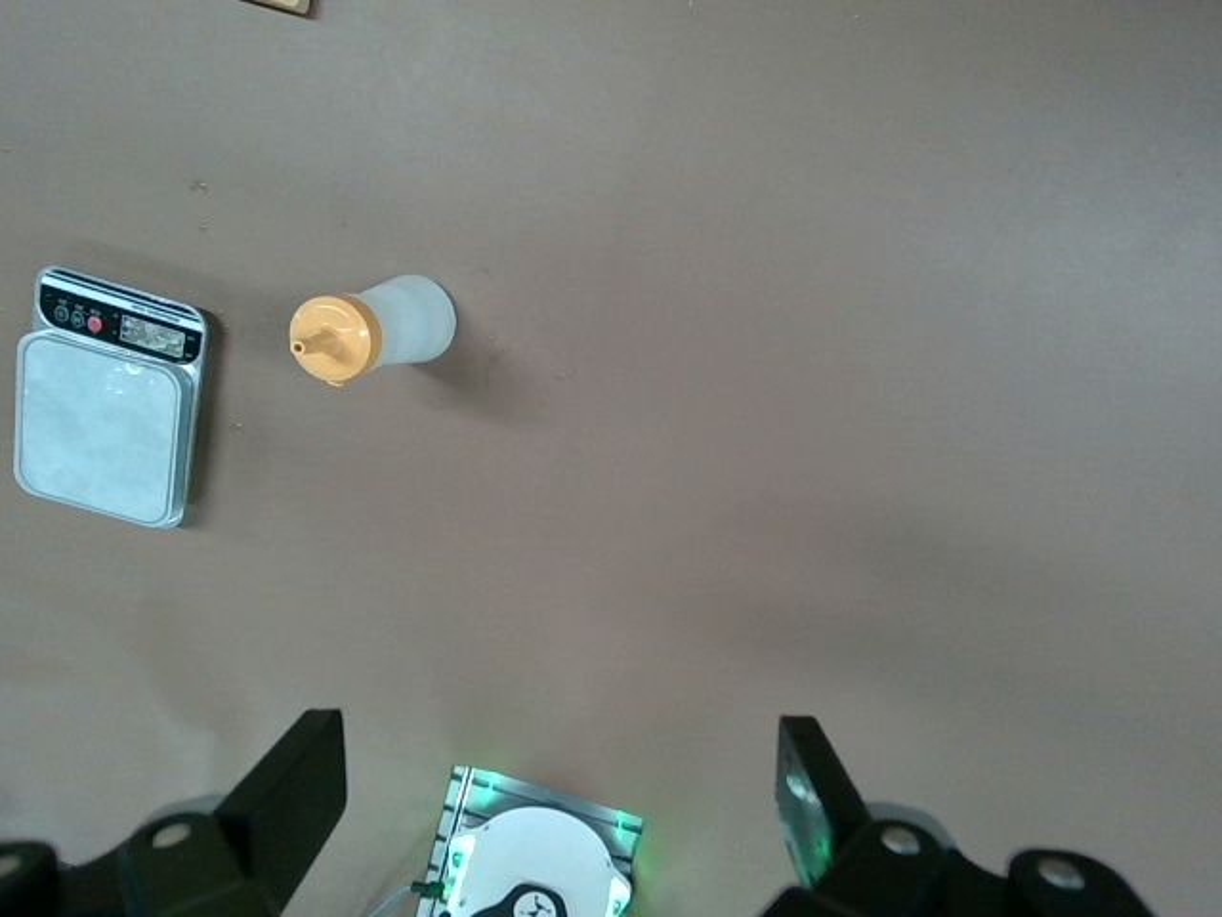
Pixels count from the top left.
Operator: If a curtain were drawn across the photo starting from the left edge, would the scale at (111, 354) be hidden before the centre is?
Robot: yes
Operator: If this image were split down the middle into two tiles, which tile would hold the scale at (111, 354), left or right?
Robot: left
